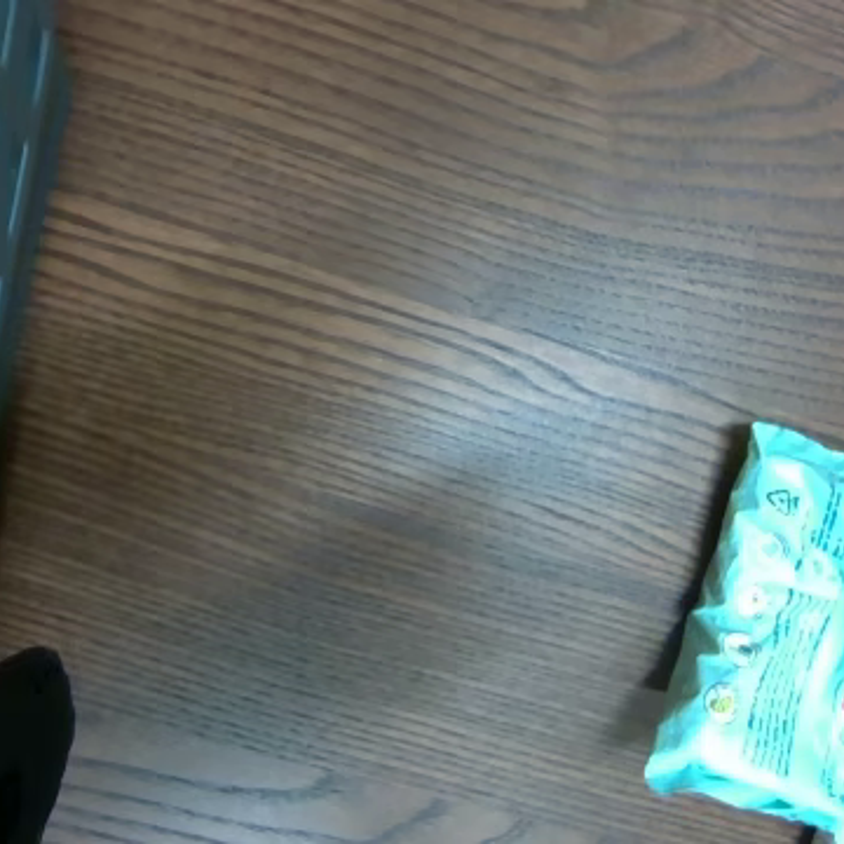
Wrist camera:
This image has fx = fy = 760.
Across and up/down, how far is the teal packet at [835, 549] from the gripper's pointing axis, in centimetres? right 12.3cm, then down 7.4cm
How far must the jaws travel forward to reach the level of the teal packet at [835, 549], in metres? approx. 0.135m
